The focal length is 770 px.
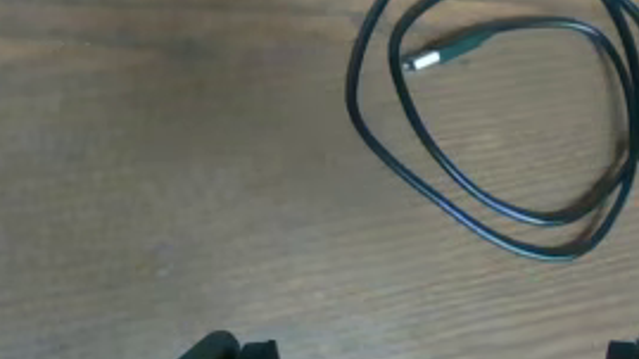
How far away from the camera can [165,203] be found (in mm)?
308

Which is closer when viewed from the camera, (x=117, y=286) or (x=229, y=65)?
(x=117, y=286)

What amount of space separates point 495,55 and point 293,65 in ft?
0.306

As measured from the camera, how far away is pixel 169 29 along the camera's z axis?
323 mm

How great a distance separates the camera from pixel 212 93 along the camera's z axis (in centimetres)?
32.1

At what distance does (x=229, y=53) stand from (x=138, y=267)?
9.2cm

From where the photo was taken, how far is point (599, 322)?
0.326 m

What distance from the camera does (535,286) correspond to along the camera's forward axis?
324 millimetres

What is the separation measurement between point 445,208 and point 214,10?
0.127 meters

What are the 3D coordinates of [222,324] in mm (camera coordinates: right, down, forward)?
(-34, 53, 302)

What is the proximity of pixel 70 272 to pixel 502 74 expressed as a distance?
0.638 feet

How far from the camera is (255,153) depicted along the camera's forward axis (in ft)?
1.043

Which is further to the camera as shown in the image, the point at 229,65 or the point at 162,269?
the point at 229,65

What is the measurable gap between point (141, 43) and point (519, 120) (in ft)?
0.539

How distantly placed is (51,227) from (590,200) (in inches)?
8.65

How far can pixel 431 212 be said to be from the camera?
324 mm

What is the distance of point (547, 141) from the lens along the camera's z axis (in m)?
0.341

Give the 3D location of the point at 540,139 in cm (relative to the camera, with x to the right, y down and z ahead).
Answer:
(10.0, -1.8, 34.0)

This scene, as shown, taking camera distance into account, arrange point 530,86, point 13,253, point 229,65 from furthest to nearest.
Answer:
point 530,86, point 229,65, point 13,253

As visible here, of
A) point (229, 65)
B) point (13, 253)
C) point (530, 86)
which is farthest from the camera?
point (530, 86)

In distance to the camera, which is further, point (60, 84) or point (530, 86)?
point (530, 86)

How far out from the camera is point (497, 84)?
1.124 feet

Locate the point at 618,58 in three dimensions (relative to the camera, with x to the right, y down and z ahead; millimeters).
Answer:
(141, -57, 346)
